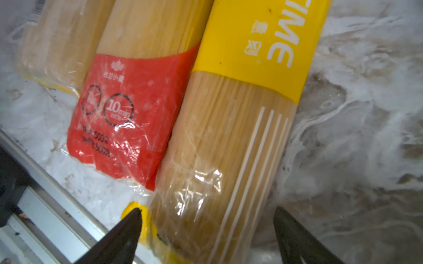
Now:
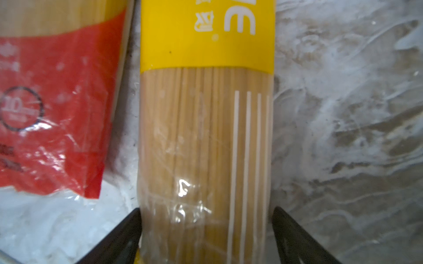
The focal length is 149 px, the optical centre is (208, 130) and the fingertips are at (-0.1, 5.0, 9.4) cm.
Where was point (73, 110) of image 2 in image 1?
[151, 116]
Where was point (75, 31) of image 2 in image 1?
[165, 58]
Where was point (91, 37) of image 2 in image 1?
[174, 63]
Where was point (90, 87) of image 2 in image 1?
[166, 101]
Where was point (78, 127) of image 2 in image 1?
[152, 130]
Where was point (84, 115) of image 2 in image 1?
[158, 122]
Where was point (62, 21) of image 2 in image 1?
[157, 49]
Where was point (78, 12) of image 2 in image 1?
[170, 43]
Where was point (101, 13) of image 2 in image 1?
[184, 46]
